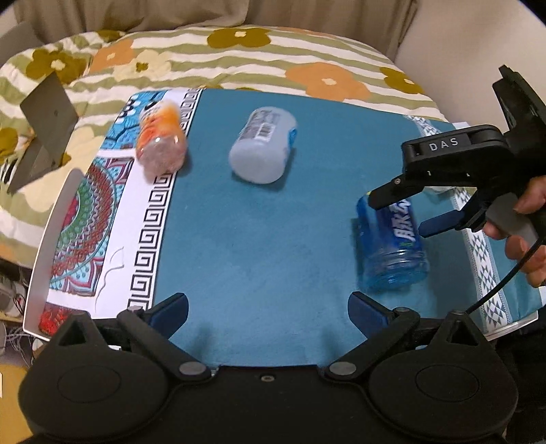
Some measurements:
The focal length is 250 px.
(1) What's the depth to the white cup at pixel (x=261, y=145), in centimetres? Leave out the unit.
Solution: 23.7
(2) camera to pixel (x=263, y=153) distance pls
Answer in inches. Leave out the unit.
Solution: 9.5
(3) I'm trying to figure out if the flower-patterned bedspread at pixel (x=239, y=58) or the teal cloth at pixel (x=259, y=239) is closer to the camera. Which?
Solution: teal cloth
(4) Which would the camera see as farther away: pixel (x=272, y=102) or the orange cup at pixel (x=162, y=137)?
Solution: pixel (x=272, y=102)
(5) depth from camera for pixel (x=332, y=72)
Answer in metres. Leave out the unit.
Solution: 0.771
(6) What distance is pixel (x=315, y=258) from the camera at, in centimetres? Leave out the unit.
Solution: 25.4
